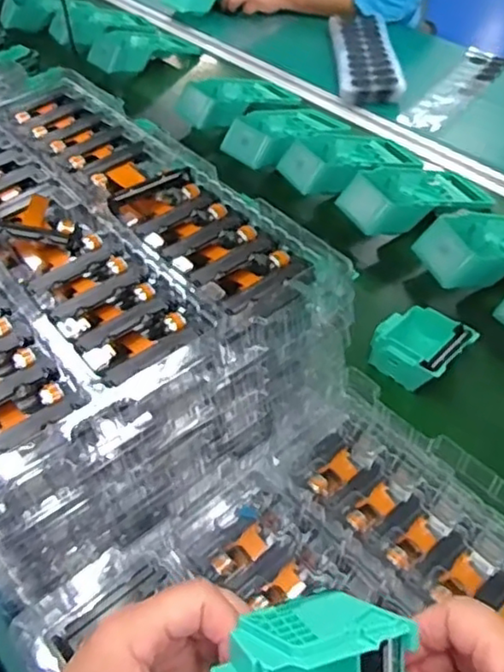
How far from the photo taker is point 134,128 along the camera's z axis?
1.736 feet

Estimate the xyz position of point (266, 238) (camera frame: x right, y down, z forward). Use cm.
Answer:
(1.0, -6.5, 42.5)

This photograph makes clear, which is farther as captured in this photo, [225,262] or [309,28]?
[309,28]

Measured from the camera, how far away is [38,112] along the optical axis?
0.558m

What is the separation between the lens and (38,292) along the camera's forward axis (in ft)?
1.311

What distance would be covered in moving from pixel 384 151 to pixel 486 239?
22.7cm

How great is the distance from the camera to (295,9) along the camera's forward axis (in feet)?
4.165

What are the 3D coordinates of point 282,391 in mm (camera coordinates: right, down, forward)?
(20, 37, 416)

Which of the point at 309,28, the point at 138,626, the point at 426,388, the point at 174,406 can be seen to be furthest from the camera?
the point at 309,28

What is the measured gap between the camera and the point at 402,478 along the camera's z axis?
0.418 meters

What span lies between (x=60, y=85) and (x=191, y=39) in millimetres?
693

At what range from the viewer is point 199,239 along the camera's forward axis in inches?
16.88

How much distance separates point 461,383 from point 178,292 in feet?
1.112

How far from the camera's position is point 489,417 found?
0.583 meters

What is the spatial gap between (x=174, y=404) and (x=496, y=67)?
996mm

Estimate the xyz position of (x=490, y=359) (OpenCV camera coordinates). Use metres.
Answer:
(0.240, 0.024, 0.641)

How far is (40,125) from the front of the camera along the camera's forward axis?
21.39 inches

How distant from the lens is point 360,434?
0.436 meters

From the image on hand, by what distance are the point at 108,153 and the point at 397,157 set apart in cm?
49.5

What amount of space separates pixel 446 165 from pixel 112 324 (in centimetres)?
69.0

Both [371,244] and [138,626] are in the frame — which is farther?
[371,244]

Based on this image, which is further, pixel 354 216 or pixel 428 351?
pixel 354 216

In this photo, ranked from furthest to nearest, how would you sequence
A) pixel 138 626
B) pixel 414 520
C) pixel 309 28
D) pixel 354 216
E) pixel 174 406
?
1. pixel 309 28
2. pixel 354 216
3. pixel 414 520
4. pixel 174 406
5. pixel 138 626
